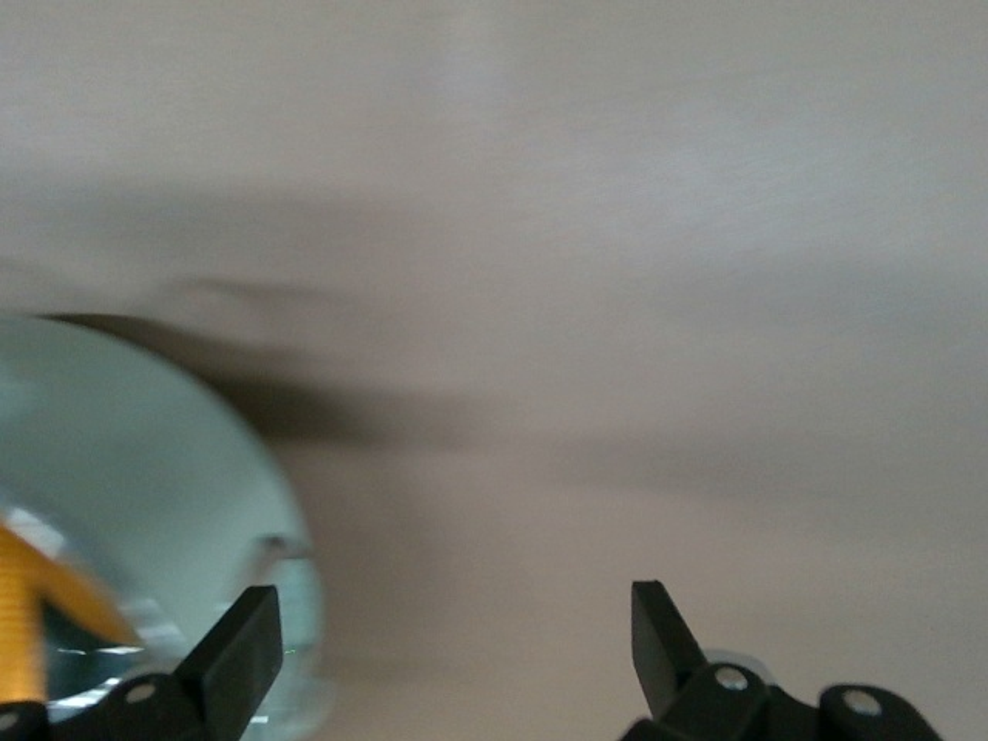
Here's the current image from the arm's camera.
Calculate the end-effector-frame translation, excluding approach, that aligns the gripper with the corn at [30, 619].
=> left 6.8 inches, then down 1.8 inches
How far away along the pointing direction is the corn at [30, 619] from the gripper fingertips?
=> 2.6 inches
